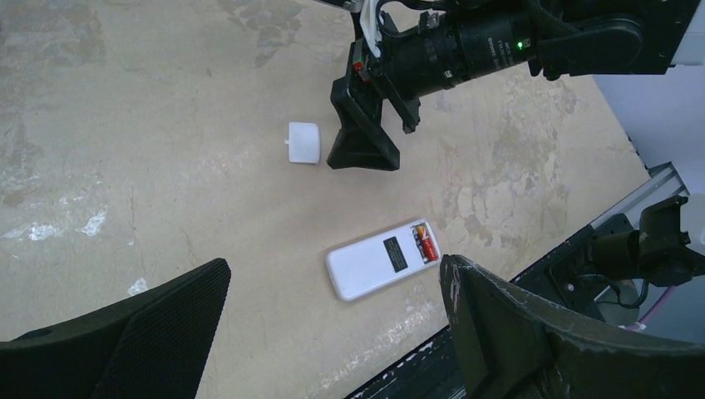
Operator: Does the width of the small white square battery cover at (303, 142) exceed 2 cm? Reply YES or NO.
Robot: YES
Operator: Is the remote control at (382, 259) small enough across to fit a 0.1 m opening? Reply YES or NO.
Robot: YES
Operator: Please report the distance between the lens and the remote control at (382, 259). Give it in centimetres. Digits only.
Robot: 38
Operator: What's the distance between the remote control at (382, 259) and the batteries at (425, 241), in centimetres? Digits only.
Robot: 6
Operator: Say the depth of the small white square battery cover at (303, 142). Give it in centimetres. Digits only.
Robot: 40
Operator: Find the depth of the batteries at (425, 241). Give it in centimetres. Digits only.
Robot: 41
